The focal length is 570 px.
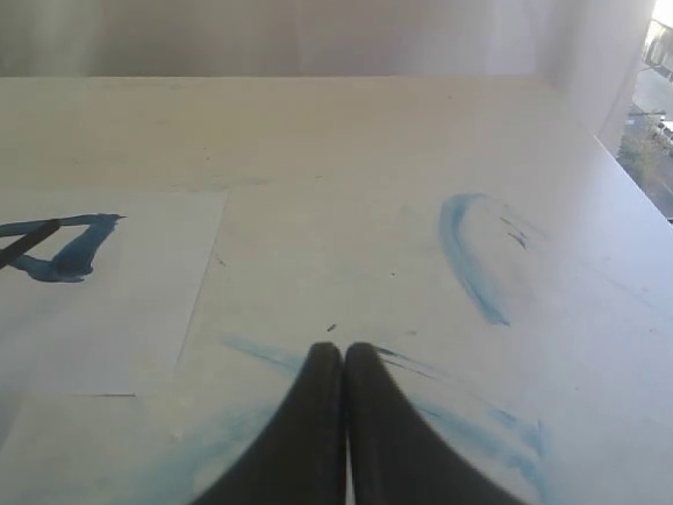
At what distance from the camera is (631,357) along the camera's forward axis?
0.33m

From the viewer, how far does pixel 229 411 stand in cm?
30.3

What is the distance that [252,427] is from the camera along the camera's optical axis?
29.5 centimetres

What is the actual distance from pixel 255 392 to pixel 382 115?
1.248 ft

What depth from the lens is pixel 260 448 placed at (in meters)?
0.08

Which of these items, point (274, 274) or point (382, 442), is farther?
point (274, 274)

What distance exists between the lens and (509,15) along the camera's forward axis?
0.74 metres

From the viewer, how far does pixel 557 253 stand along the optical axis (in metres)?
0.41

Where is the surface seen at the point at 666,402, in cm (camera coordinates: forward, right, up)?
(30.8, 17.3, -7.8)

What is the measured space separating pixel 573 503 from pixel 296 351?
6.21 inches

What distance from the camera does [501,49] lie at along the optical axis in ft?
2.50

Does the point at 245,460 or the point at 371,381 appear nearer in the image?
the point at 245,460

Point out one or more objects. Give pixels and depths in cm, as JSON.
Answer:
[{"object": "paper", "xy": [114, 318], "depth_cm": 36.0}, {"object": "triangle", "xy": [72, 261], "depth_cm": 40.7}, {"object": "brush", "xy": [8, 256], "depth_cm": 35.8}]

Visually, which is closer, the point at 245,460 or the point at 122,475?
the point at 245,460

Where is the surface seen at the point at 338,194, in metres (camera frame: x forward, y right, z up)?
(0.479, 0.002, 0.048)

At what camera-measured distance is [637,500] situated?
26.3 cm

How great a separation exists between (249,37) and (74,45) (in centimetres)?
23.3

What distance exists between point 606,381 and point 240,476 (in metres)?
0.29
